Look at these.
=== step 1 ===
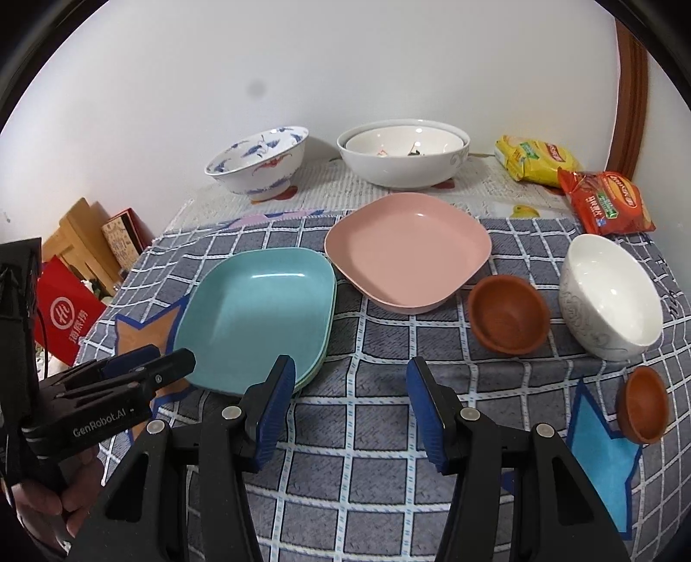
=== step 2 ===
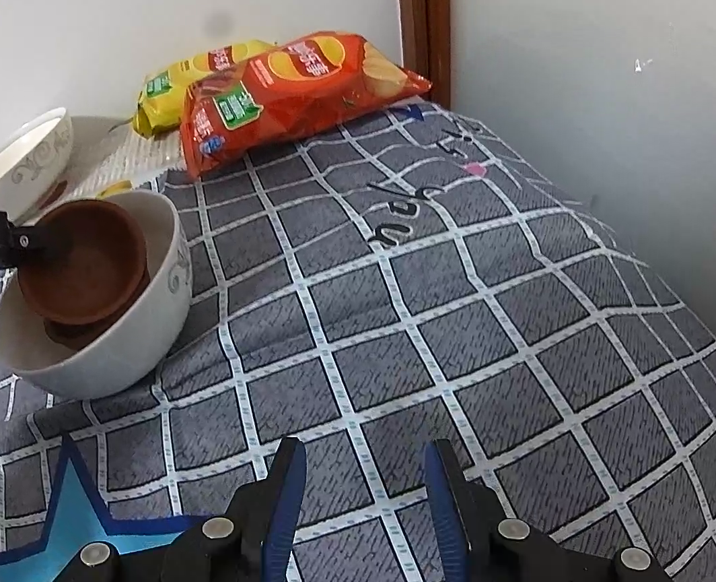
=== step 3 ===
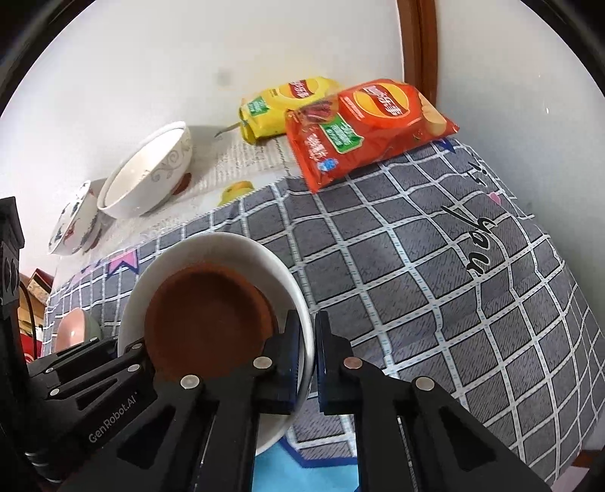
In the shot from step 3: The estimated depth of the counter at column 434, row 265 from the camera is 162 millimeters.
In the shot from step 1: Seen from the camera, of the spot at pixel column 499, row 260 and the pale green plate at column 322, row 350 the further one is the spot at pixel column 499, row 260.
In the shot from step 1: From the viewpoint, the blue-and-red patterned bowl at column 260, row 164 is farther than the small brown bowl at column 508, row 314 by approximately 121 millimeters.
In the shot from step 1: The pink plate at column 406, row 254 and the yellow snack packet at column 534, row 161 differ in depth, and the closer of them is the pink plate.
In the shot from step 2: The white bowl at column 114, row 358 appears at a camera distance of 153 millimeters.
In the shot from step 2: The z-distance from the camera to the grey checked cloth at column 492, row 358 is 181 millimeters.
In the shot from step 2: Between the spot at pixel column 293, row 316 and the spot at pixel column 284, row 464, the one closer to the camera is the spot at pixel column 284, row 464.
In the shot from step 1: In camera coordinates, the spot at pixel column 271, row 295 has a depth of 246 millimeters.
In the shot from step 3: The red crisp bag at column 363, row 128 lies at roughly 206 millimeters from the camera.
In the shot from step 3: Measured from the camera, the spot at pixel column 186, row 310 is 113 millimeters away.
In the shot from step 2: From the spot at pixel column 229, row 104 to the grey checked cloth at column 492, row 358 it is 263 millimeters.
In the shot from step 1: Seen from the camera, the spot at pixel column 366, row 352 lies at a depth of 195 millimeters.
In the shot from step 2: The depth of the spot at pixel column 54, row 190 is 363 millimeters.
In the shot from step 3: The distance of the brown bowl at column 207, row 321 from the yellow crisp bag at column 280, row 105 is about 298 millimeters.
